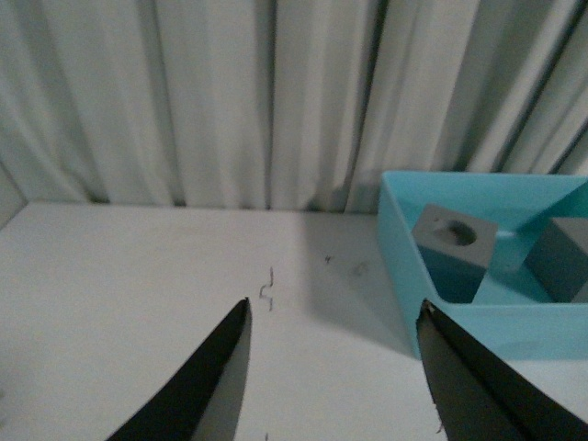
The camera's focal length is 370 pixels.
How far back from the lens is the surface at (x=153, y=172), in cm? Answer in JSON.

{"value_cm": 54.0}

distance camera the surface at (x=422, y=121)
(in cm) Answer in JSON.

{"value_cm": 48.0}

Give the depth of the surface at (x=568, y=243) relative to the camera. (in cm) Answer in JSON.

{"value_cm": 44.1}

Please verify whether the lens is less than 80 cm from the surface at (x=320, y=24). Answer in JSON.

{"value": true}

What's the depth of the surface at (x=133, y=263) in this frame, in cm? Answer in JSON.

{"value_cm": 48.5}

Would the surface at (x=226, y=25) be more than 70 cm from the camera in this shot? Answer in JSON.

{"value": false}

